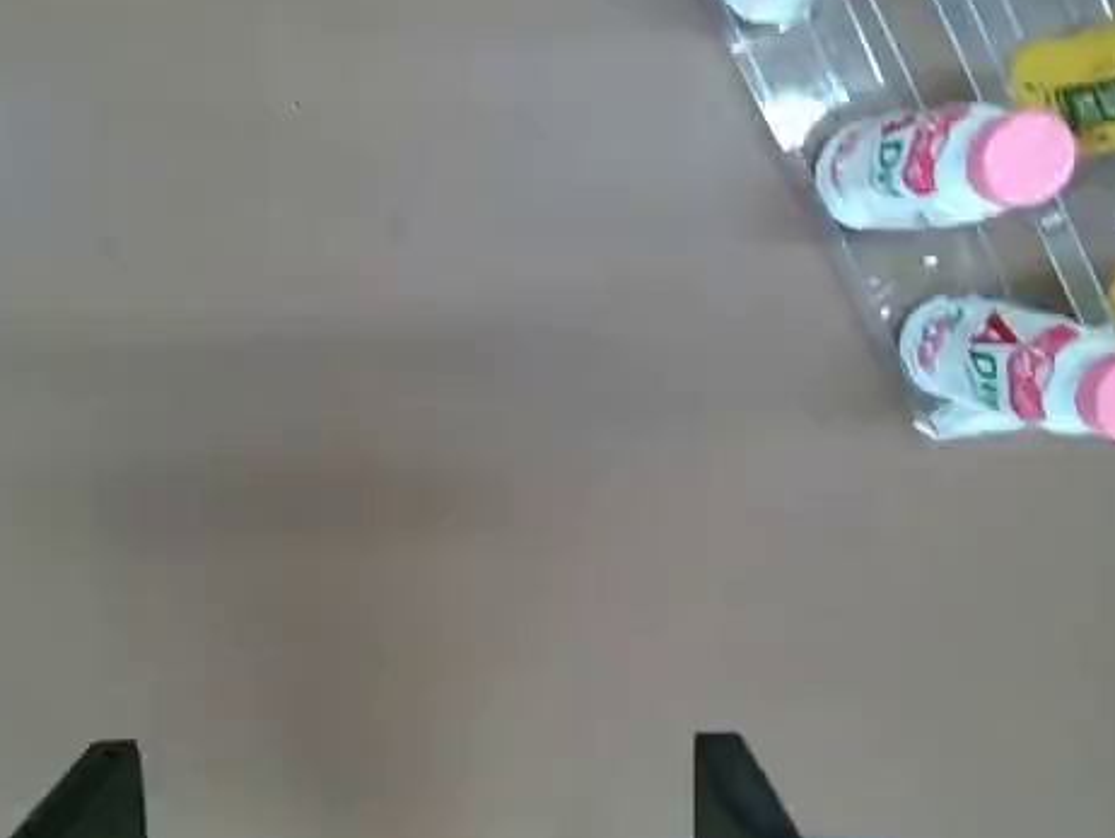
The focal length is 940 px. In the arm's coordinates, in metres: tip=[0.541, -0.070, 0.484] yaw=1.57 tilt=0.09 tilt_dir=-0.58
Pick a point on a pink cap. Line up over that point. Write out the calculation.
Pink cap: pixel (1024, 155)
Where the gripper would land: (505, 358)
Error right in the image ≈ 0.228 m
Error up in the image ≈ 0.113 m
Image right, in the arm's axes = (cos(yaw), sin(yaw)) = (cos(1.57), sin(1.57)) = (0.001, 1.000)
Image up, in the arm's axes = (-sin(yaw), cos(yaw)) = (-1.000, 0.001)
Move = error right · image right + error up · image up = 0.228 · (0.001, 1.000) + 0.113 · (-1.000, 0.001) = (-0.113, 0.228) m
Goal = tip + move = (0.541, -0.070) + (-0.113, 0.228) = (0.428, 0.158) m
Length of the move = √((-0.113)² + 0.228²) = 0.254 m
Already lined up (within 0.02 m)? 0.254 ≥ 0.02, so no
